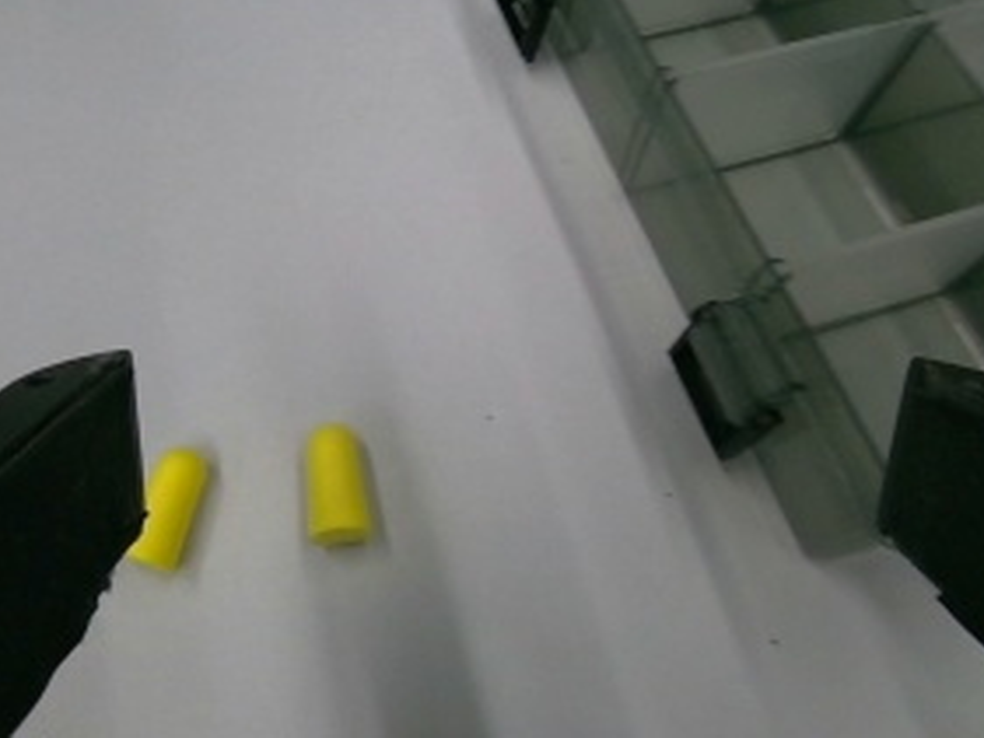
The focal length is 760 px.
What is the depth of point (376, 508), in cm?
16.2
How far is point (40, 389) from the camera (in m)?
0.079
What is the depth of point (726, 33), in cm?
21.8
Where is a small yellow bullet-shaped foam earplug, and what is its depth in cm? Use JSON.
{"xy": [180, 477], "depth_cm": 15.7}
